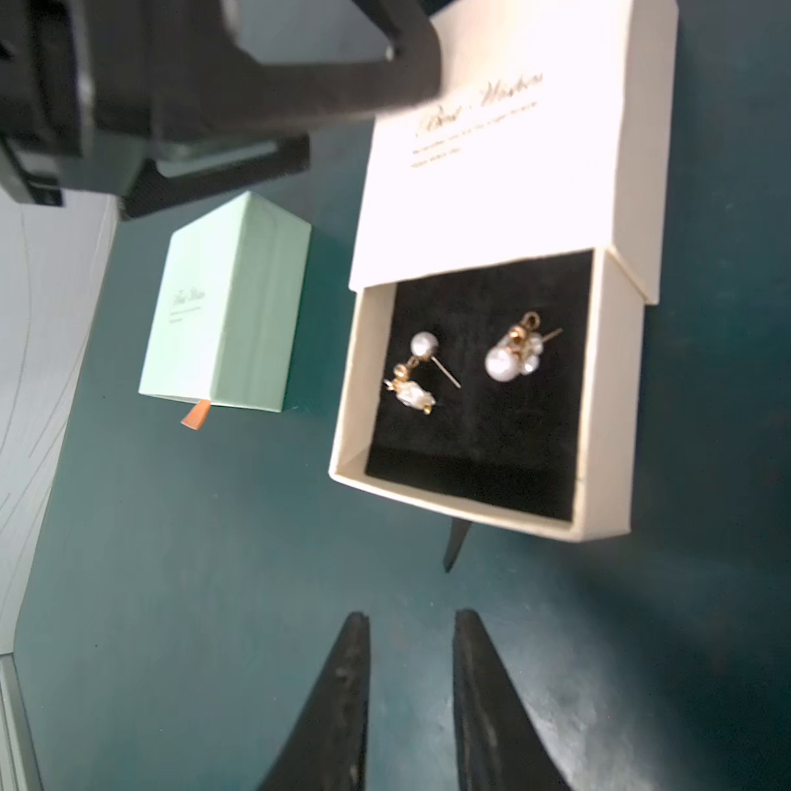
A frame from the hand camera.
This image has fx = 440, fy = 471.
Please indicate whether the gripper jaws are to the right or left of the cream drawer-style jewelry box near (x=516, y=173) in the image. left
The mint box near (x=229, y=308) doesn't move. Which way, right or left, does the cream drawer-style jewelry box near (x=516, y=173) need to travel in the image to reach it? left
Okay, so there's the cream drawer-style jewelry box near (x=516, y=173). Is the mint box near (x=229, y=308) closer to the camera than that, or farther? farther
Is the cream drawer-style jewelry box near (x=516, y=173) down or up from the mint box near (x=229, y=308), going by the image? up
